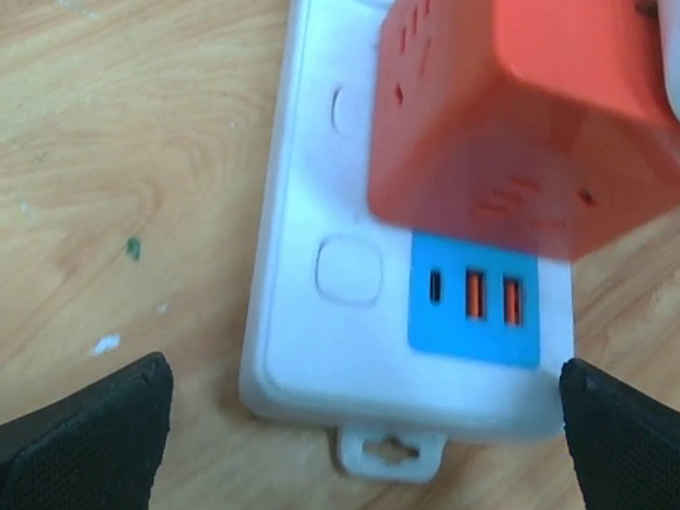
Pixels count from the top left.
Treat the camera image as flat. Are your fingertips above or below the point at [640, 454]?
Above.
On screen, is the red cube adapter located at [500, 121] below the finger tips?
No.
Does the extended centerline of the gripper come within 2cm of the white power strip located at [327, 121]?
No.
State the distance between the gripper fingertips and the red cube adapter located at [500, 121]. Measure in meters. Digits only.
0.066
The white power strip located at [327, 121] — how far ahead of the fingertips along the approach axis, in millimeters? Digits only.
49
